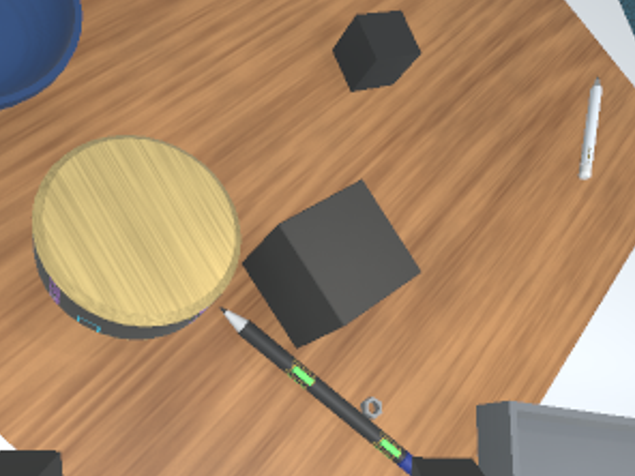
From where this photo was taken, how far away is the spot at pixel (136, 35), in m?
The spot at pixel (136, 35) sits about 0.300 meters away.

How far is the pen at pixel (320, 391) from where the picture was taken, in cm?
Its depth is about 26.0 centimeters.

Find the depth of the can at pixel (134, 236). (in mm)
Looks like 222 millimeters.

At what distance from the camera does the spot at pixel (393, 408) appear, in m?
About 0.284 meters from the camera.

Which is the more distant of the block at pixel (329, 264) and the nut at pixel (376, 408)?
The nut.

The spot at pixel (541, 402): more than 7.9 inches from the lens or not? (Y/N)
Y

